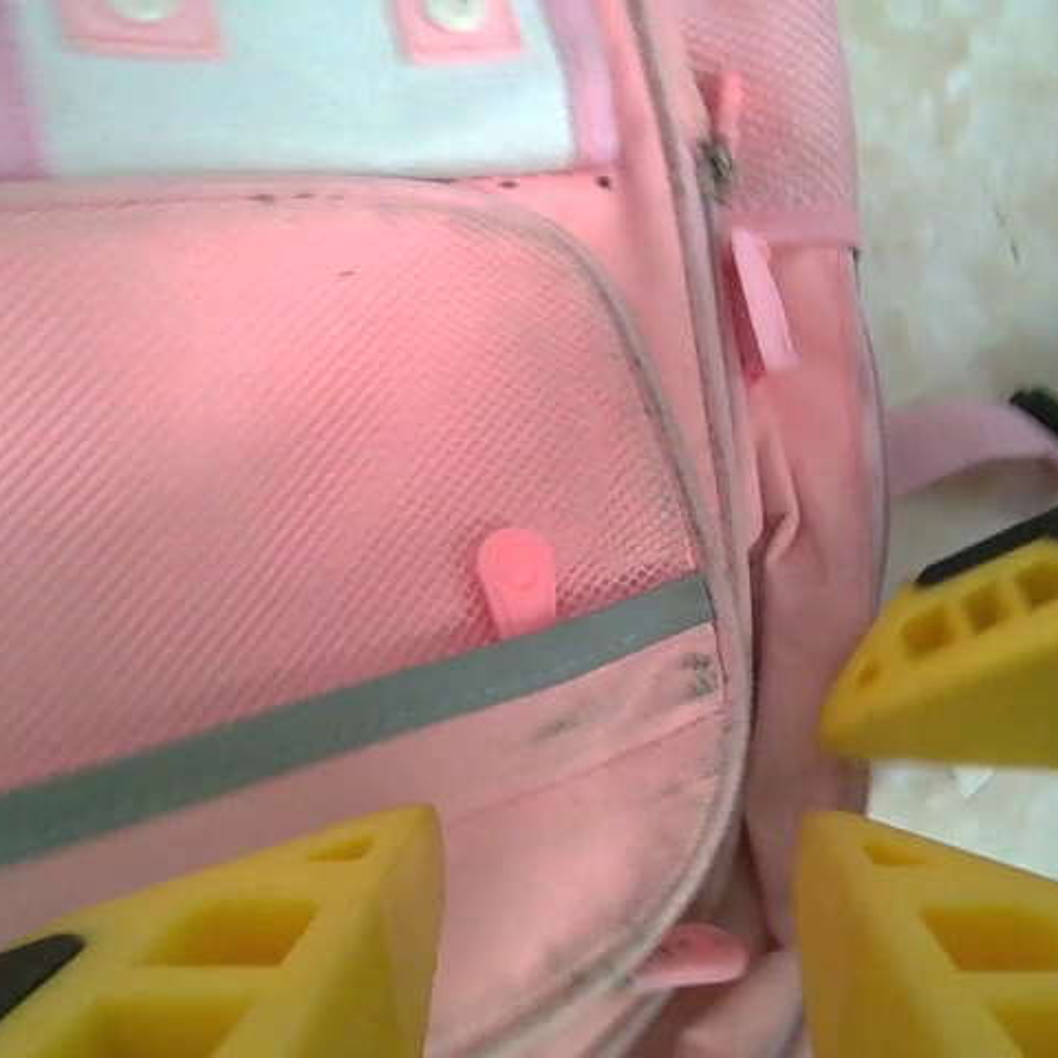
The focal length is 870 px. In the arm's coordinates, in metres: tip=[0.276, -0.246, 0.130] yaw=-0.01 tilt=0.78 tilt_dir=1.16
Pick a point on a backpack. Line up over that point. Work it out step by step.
Backpack: at (408, 450)
Spot straight below the gripper: (513, 823)
Offset right in the image ≈ -0.020 m
Offset up in the image ≈ 0.059 m
Image right, in the arm's axes = (cos(yaw), sin(yaw)) = (cos(-0.01), sin(-0.01)) = (1.000, -0.010)
Image up, in the arm's axes = (-sin(yaw), cos(yaw)) = (0.010, 1.000)
Move = offset right × image right + offset up × image up = -0.020 × (1.000, -0.010) + 0.059 × (0.010, 1.000) = (-0.019, 0.059) m
New position = tip + move = (0.276, -0.246) + (-0.019, 0.059) = (0.257, -0.187) m
Distance to move = √((-0.019)² + 0.059²) = 0.062 m
Lined up to begin with (within 0.02 m)? 0.062 ≥ 0.02, so no
